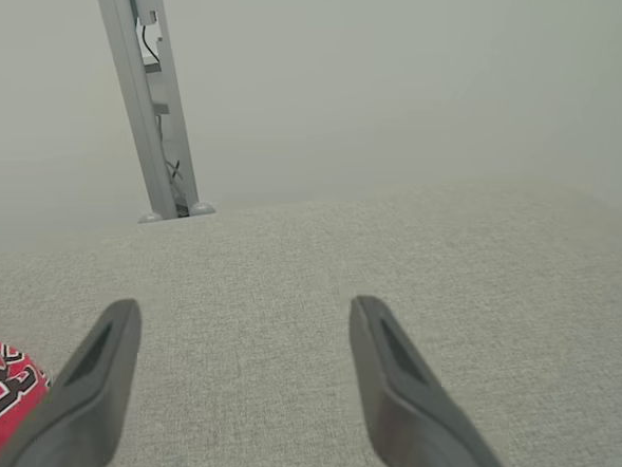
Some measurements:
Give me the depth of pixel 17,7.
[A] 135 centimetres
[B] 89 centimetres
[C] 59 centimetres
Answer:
C
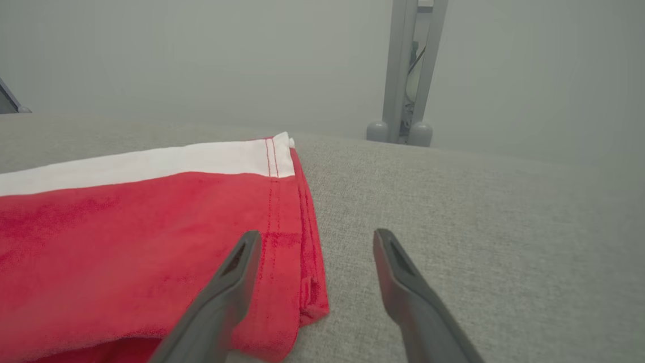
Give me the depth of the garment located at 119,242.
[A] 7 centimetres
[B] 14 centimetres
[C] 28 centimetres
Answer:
B
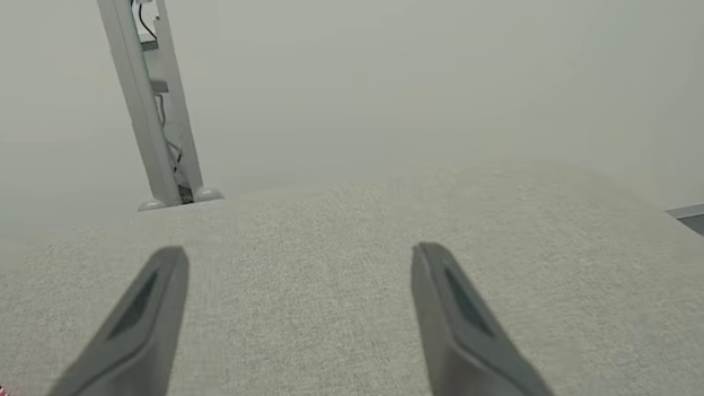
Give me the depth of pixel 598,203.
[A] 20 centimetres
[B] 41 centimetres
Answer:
B
